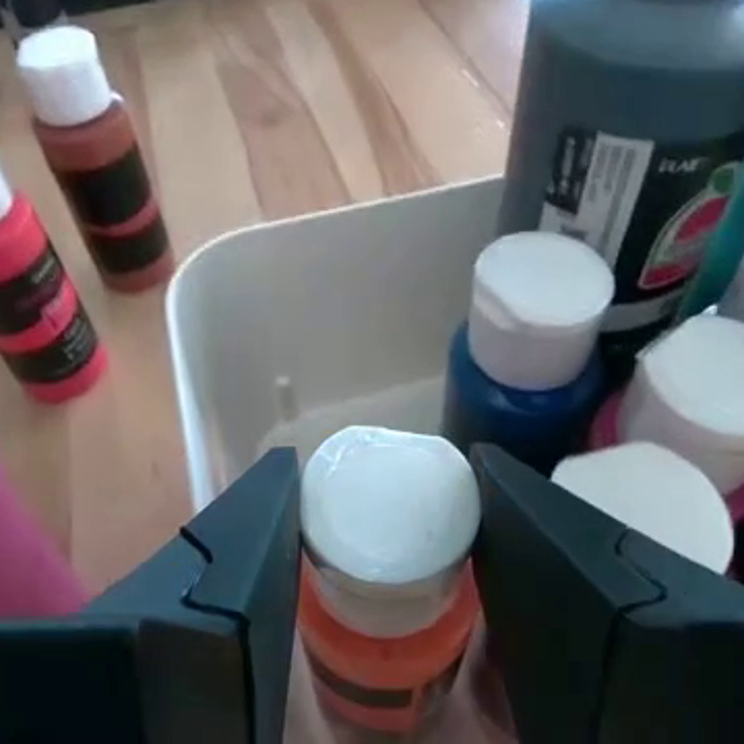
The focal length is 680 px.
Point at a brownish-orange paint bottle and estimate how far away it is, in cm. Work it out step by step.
Pixel: (81, 116)
Edge pixels: (57, 175), (137, 141)
Size in pixels = √((137 − 57)² + (175 − 141)²) = 87 px
Physical size ≈ 3.1 cm
Distance from the camera = focal length × physical size ÷ size in pixels = 680 × 3.1 ÷ 87 = 24.2 cm
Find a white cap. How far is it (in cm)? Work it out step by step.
Pixel: (540, 298)
Edge pixels: (517, 386), (555, 234)
Size in pixels = √((555 − 517)² + (386 − 234)²) = 157 px
Physical size ≈ 3.2 cm
Distance from the camera = focal length × physical size ÷ size in pixels = 680 × 3.2 ÷ 157 = 13.9 cm
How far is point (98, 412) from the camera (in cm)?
24.7
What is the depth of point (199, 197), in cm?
32.5
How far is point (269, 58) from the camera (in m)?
0.408
